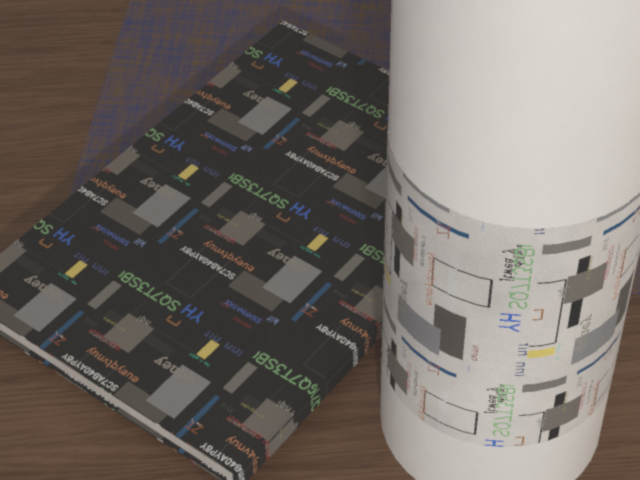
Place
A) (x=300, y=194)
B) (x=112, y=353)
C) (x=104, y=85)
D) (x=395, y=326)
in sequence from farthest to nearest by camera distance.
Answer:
(x=104, y=85) > (x=300, y=194) > (x=112, y=353) > (x=395, y=326)

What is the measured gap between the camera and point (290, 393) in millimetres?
580

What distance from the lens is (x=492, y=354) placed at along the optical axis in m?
0.491

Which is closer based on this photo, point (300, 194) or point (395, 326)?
point (395, 326)

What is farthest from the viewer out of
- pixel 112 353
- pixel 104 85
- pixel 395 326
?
pixel 104 85

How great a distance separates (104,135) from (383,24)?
159 millimetres

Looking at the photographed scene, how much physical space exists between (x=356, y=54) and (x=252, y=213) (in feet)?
0.432

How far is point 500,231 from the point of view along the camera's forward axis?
1.470 ft

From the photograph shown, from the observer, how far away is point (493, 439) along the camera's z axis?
526 millimetres

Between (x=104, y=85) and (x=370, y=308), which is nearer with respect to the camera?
(x=370, y=308)

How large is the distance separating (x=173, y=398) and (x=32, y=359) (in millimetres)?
70

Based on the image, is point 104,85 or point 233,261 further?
point 104,85

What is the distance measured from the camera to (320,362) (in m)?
0.591

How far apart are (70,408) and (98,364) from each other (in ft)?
0.070

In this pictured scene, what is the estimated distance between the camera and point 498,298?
0.470 meters

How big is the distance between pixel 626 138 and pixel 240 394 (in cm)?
21.5

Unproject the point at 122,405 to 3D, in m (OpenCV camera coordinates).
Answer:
(-0.079, 0.066, 0.587)

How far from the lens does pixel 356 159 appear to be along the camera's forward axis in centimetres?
67.1

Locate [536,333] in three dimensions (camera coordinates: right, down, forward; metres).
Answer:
(0.071, 0.031, 0.482)

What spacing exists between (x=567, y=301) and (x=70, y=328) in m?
0.226

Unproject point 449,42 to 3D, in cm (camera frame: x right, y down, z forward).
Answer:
(3.6, -5.5, 40.6)

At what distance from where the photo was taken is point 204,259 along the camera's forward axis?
2.067 feet

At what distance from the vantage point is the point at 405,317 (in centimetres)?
50.8
